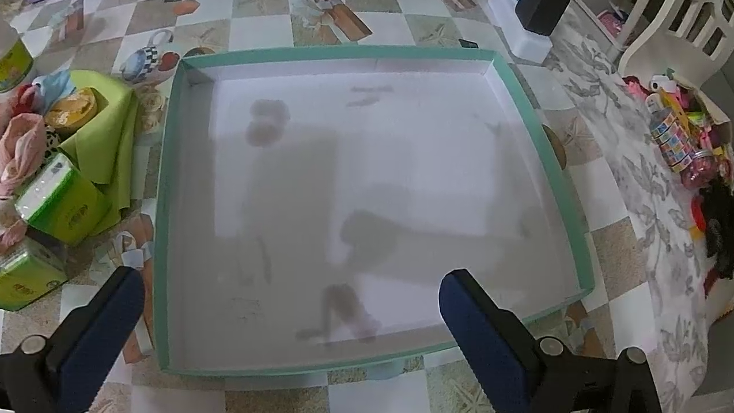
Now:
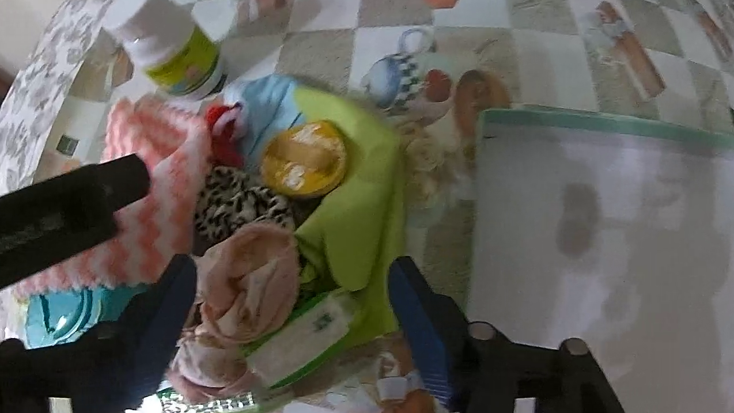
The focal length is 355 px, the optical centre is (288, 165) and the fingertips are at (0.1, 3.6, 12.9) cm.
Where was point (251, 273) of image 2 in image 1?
[19, 138]
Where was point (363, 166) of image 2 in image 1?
[106, 107]
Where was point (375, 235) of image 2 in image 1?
[112, 150]
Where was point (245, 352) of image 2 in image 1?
[16, 200]
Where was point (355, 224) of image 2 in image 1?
[96, 141]
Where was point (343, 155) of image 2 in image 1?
[93, 102]
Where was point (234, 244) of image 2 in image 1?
[12, 129]
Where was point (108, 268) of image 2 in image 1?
out of view
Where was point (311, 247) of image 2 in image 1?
[68, 156]
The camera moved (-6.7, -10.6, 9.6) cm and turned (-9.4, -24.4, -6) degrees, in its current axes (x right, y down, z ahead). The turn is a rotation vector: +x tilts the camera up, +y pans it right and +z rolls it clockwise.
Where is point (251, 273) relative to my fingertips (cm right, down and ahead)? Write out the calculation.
Match in image 1: (19, 138)
Lens distortion: too large to triangulate
Depth ≈ 13.3 cm
Right of the camera ≈ -1.4 cm
Down from the camera ≈ 4.2 cm
From the fingertips = (right, down, depth) − fingertips = (-1.4, 4.2, 13.3) − (0.1, 3.6, 12.9) = (-1.5, 0.6, 0.4) cm
Is that point where the fingertips would close? yes
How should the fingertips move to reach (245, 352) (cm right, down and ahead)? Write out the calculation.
Match in image 1: (16, 200)
Lens distortion: too large to triangulate
Depth ≈ 13.6 cm
Right of the camera ≈ -1.8 cm
Down from the camera ≈ 8.0 cm
From the fingertips = (right, down, depth) − fingertips = (-1.8, 8.0, 13.6) − (0.1, 3.6, 12.9) = (-1.9, 4.4, 0.7) cm
Is that point where the fingertips would close? no
